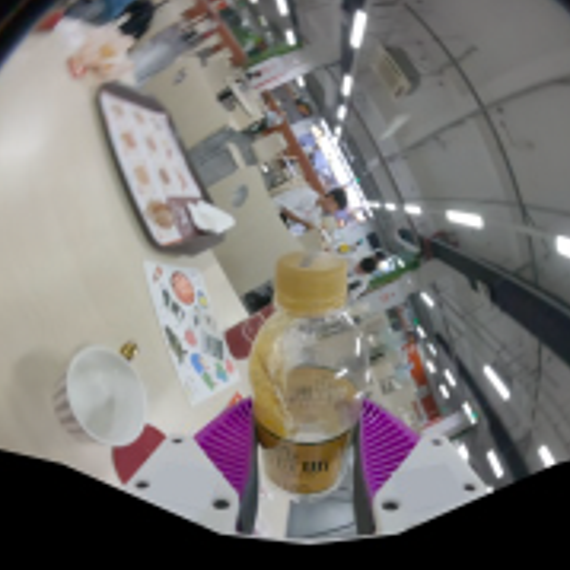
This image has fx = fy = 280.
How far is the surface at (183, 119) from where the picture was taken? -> 705 millimeters.
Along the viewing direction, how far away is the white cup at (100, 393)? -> 197 millimeters.
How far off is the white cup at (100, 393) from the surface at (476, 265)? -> 5142 millimeters.
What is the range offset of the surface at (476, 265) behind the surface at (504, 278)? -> 914 millimeters.
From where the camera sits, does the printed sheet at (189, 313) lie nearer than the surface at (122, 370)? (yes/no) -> No.
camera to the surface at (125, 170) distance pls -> 360 millimeters.
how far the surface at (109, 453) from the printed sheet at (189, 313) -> 258 millimeters.
